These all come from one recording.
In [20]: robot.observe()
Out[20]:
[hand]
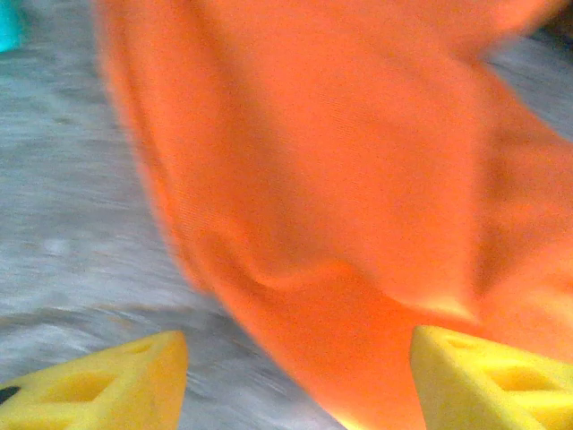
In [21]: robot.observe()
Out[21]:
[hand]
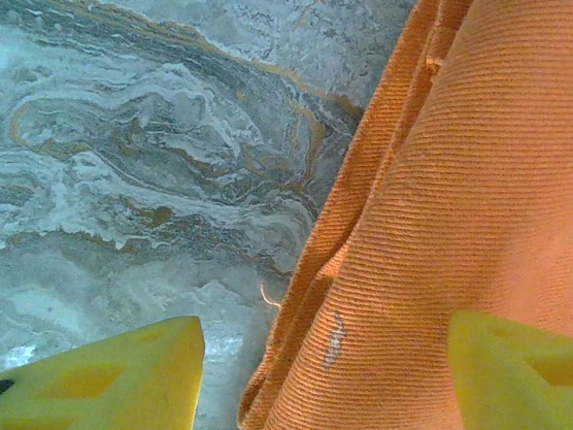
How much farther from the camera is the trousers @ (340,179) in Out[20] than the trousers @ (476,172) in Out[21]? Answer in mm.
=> 95 millimetres
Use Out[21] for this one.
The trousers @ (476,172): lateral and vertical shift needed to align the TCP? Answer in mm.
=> right: 35 millimetres; up: 34 millimetres
